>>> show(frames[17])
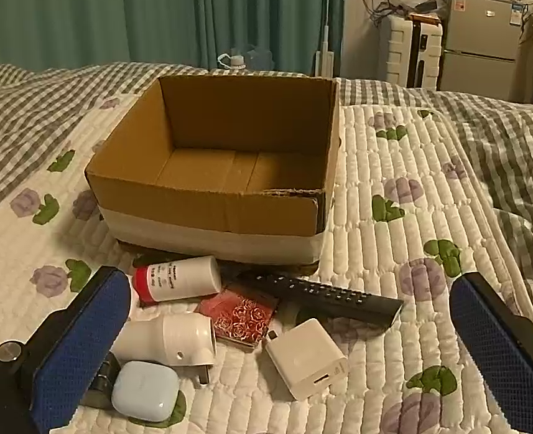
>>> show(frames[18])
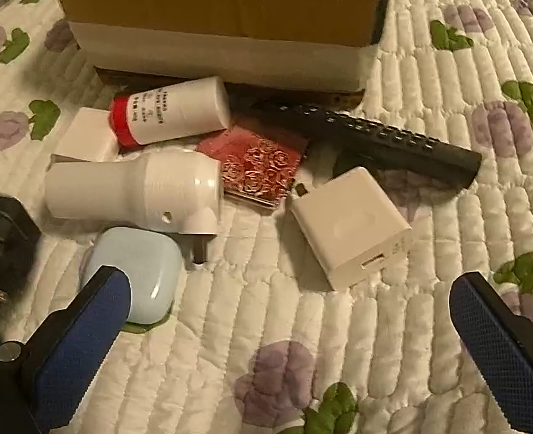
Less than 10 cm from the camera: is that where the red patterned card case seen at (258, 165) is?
no
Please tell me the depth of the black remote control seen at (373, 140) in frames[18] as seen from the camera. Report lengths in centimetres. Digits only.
21.5
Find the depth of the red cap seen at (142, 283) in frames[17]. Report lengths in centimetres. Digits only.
34.7
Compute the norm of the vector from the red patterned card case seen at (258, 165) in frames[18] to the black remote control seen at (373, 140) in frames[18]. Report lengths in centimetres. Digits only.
7.2
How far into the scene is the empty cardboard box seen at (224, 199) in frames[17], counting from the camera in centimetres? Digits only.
30.5
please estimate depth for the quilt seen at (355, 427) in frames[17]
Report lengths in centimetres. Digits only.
23.7
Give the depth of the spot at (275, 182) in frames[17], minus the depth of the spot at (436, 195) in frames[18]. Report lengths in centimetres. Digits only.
24.9
